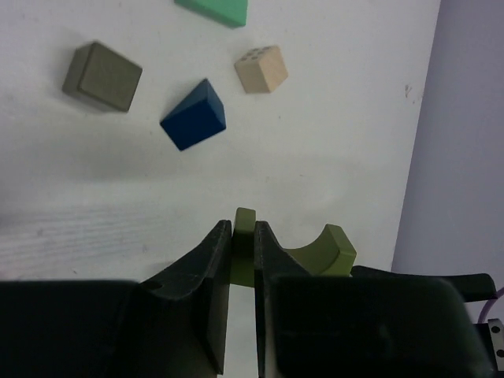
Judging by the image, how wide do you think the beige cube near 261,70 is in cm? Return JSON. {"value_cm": 4.1}
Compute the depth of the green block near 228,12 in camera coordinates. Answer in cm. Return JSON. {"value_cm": 23.4}
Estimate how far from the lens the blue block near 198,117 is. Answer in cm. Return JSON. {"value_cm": 22.6}
